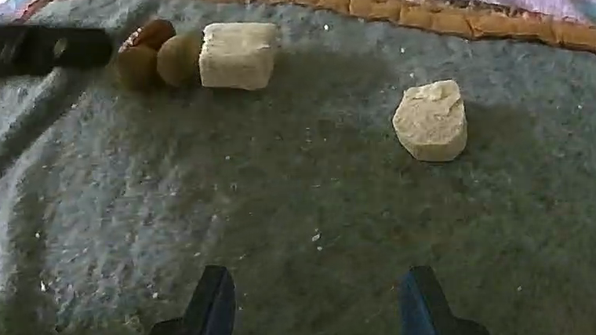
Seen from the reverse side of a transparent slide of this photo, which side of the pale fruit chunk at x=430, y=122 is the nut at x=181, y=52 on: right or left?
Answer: right
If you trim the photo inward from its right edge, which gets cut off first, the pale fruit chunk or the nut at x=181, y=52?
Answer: the pale fruit chunk
